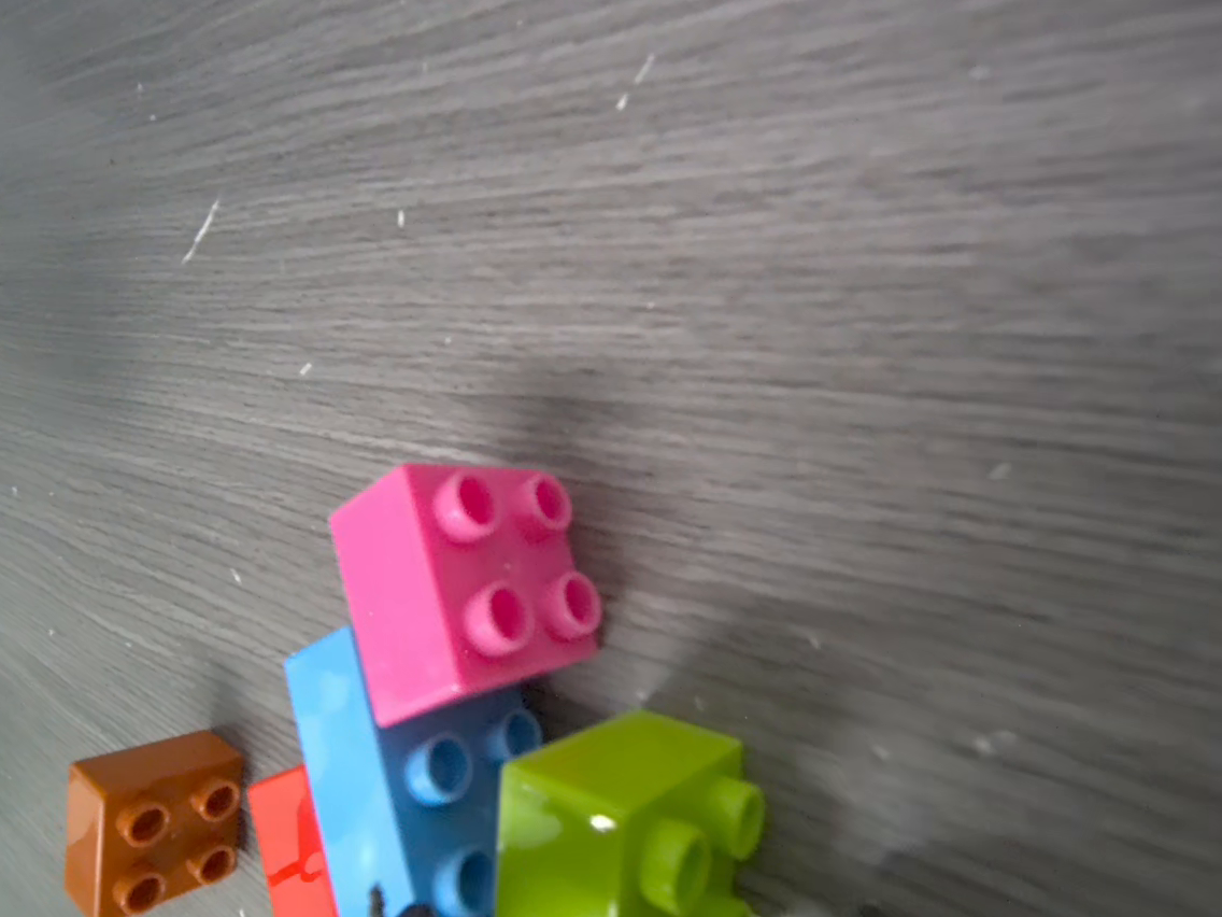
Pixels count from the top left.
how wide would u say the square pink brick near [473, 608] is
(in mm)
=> 34 mm
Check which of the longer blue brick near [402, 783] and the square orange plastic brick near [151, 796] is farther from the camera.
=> The square orange plastic brick
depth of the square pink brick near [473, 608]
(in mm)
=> 101 mm
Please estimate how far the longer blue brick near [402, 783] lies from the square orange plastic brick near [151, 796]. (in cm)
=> 12 cm
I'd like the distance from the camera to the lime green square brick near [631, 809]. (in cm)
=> 8 cm
